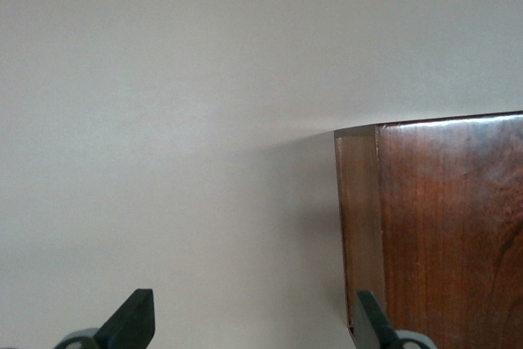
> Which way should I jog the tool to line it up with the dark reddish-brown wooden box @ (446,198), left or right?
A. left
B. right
B
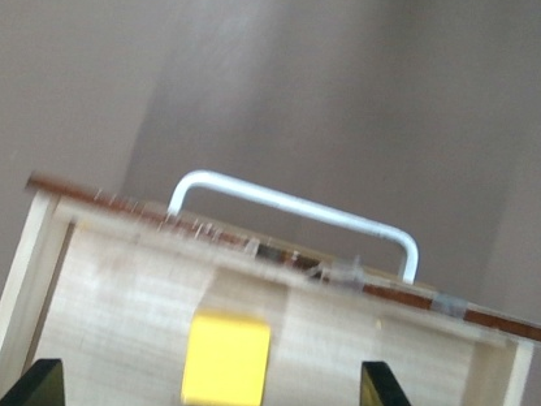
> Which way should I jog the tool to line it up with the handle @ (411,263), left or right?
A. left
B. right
B
